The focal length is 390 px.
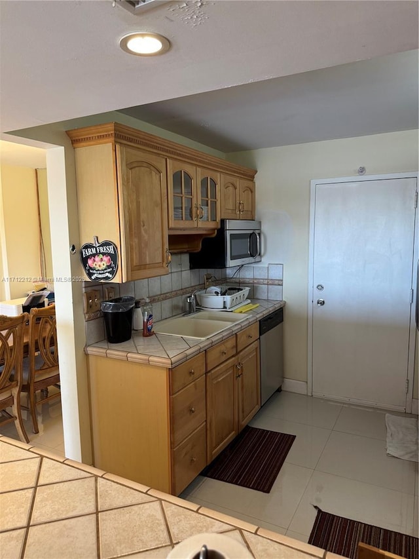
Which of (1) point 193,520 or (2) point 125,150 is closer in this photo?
(1) point 193,520

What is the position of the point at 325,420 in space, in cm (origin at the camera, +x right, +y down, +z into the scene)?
(98, 119, 330)

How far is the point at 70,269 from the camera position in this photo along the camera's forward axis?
7.43ft

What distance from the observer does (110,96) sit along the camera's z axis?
134cm

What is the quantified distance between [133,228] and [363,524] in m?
2.07

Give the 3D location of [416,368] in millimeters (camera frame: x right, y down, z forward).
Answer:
(1771, 763, 3336)

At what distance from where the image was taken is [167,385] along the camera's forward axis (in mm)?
2104

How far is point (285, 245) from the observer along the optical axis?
12.4 feet

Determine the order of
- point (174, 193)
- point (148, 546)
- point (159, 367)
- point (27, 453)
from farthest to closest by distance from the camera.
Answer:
point (174, 193) > point (159, 367) > point (27, 453) > point (148, 546)

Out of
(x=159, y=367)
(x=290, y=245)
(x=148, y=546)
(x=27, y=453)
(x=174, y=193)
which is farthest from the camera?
(x=290, y=245)

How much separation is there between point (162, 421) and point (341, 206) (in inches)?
95.6

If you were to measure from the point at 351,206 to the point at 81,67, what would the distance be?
113 inches

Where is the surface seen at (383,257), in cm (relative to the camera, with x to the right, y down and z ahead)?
(151, -19, 336)

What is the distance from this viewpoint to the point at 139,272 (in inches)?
90.4

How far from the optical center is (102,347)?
2326mm

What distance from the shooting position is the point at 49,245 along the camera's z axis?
4711 mm

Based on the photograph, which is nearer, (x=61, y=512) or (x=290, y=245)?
(x=61, y=512)

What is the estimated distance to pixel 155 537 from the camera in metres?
0.81

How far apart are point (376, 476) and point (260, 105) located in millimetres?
2520

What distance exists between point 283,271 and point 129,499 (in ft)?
10.1

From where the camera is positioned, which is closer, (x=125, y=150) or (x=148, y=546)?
(x=148, y=546)

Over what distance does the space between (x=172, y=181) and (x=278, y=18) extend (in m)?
1.75

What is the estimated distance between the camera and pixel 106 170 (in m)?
2.13
